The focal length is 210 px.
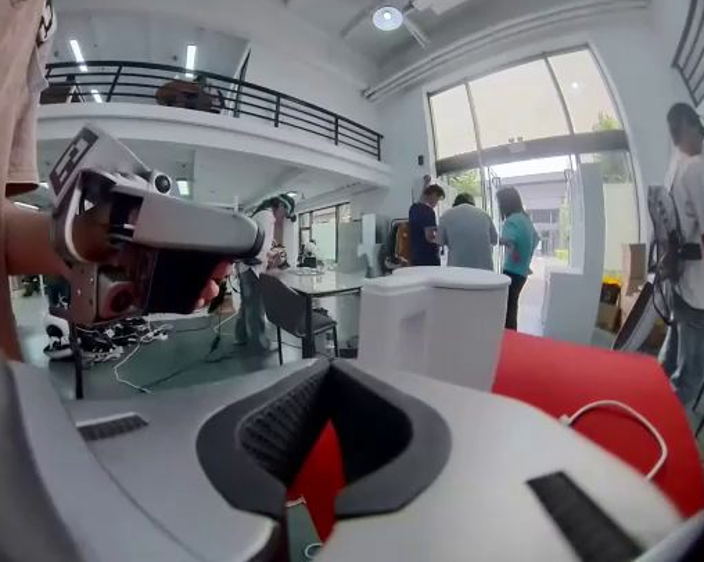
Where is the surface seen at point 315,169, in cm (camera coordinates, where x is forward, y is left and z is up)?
(288.9, 55.1, 171.5)

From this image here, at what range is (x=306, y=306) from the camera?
117.4 cm

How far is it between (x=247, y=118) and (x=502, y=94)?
4.10 metres

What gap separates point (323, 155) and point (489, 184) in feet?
9.04

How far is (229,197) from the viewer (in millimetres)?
4485

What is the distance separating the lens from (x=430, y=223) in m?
1.90

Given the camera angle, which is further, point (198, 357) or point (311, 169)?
point (311, 169)

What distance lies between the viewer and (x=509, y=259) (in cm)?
150.0

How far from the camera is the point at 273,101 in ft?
7.25

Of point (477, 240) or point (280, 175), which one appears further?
point (280, 175)

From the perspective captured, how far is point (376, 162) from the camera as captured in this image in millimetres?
3391

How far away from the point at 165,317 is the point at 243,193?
3.61 meters

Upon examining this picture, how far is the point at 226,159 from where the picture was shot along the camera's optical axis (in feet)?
7.86

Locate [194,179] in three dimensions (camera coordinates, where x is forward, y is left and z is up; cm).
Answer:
(295.0, 292.0, 183.1)

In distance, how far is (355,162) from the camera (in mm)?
3165

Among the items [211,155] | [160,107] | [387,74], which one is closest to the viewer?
[160,107]

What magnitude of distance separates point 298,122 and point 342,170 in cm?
106.7

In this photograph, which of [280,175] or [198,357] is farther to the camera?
[280,175]

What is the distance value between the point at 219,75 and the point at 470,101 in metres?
4.04

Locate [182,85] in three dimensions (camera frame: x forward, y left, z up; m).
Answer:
(1.435, 2.145, 2.449)

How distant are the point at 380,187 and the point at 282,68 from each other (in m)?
2.82

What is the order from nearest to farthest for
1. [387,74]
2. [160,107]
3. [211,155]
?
[160,107], [211,155], [387,74]

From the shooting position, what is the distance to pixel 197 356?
1385mm
